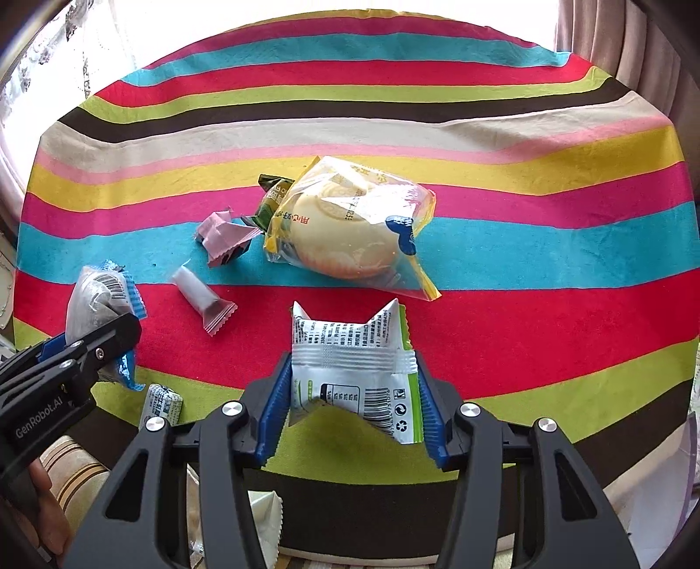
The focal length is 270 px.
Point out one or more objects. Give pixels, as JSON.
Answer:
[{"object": "striped cushion", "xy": [75, 472]}]

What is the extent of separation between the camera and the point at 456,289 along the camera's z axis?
16.1cm

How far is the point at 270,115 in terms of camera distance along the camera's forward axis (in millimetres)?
282

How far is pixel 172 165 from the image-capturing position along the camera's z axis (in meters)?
0.253

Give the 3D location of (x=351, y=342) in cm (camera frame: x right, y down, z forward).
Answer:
(0.0, 1.9, 9.6)

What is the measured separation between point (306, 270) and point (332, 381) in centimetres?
9.7

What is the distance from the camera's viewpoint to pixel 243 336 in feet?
0.494

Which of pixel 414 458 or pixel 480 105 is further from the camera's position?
pixel 480 105

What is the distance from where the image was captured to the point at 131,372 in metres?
0.103

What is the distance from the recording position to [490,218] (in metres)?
0.193

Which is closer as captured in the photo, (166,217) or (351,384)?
(351,384)

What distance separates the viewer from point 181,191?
0.761 feet

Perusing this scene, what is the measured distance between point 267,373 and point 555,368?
17.5cm

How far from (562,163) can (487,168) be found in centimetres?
8.9

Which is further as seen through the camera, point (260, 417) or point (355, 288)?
point (355, 288)

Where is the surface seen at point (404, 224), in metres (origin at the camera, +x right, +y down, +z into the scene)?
(0.026, -0.033, 0.129)

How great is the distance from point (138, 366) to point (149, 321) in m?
0.035

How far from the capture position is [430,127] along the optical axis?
27.0 centimetres
